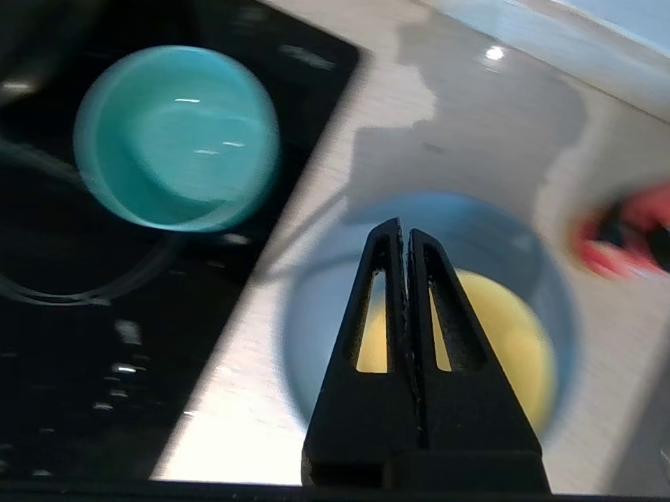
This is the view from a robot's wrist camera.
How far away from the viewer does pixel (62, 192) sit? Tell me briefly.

0.328 meters from the camera.

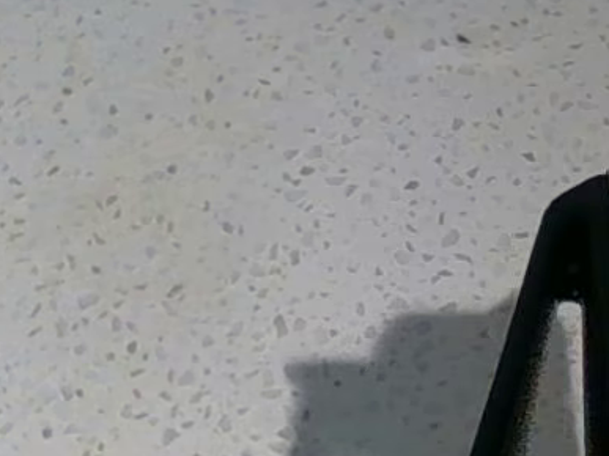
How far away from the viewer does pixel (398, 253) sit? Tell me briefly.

0.287 meters from the camera.

